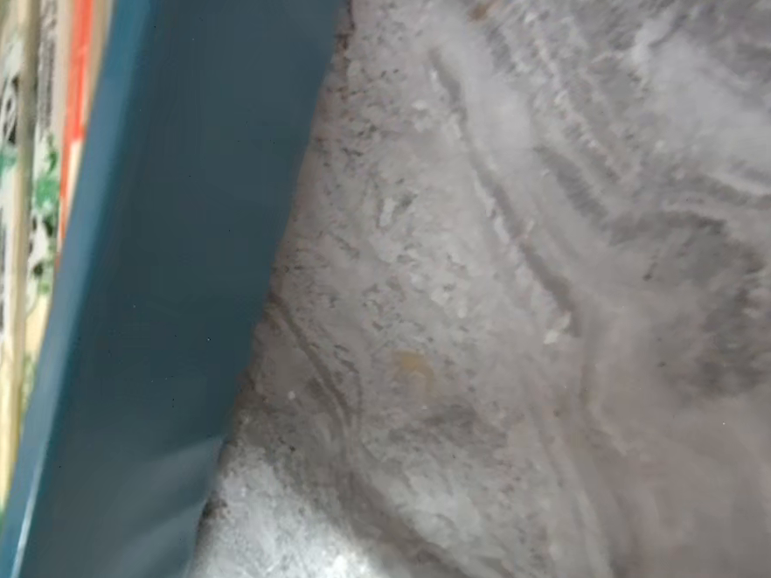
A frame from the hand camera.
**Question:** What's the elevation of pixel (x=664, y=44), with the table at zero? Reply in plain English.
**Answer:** It's 0 mm up.

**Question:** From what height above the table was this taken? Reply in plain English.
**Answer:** The camera is at 115 mm.

